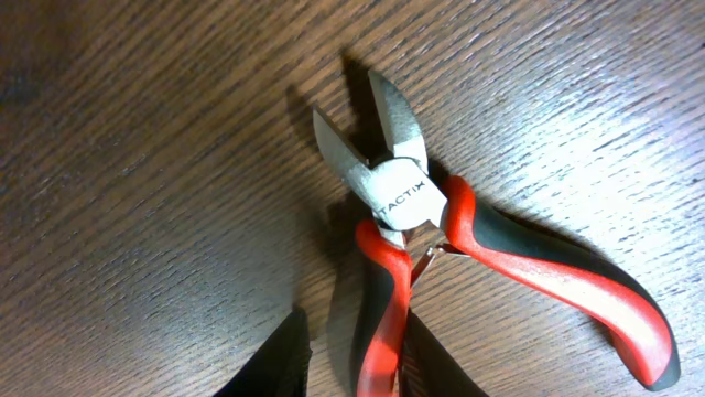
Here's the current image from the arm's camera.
Comparing the point at 229,307 with the point at 423,44, the object at greater depth is the point at 229,307.
The point at 687,354 has a depth from the camera of 10.1 centimeters.
Along the camera's viewing axis, the point at 521,99 is 6.9 centimeters out.
The estimated distance from the point at 229,307 to the point at 162,33 is 6.5 centimeters.
The Euclidean distance from the point at 426,124 to the point at 423,44 measures 1.5 centimeters.
The distance of the point at 521,99 from the point at 687,354 is about 9.5 centimeters.
